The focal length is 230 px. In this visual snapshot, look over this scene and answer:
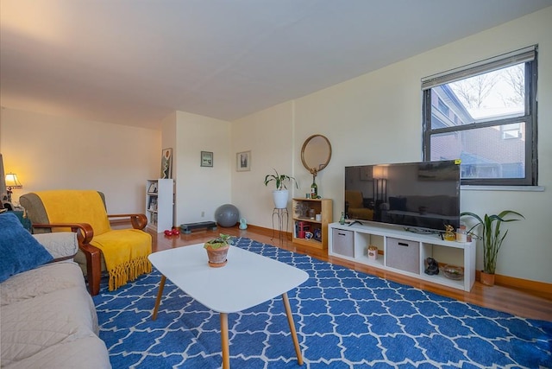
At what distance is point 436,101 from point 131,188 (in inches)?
258

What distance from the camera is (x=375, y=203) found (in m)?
2.86

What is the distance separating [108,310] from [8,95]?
450cm

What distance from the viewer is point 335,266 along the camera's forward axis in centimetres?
268

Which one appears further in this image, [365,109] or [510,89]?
[365,109]

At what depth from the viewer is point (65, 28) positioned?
7.12 ft

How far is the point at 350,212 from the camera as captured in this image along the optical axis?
312 cm

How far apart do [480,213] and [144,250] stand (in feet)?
11.2

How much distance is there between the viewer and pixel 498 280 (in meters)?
2.22

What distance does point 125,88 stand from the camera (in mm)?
3562

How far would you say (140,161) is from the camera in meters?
6.07

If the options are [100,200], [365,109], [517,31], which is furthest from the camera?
[365,109]

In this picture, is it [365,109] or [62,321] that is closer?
[62,321]

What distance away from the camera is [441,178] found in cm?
234

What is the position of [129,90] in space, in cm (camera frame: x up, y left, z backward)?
(147, 229, -363)

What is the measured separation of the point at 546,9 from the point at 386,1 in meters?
1.42

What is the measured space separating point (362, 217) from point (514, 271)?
1.44m

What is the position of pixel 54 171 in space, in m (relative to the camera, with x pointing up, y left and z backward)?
(0.28, 4.74, -4.97)

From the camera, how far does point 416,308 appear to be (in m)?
1.79

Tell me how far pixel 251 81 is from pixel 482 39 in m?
2.64

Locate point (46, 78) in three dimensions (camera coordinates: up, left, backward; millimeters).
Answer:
(1474, 3194, -3223)

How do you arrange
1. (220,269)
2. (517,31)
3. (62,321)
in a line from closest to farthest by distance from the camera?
(62,321)
(220,269)
(517,31)

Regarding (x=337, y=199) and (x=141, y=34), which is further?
(x=337, y=199)
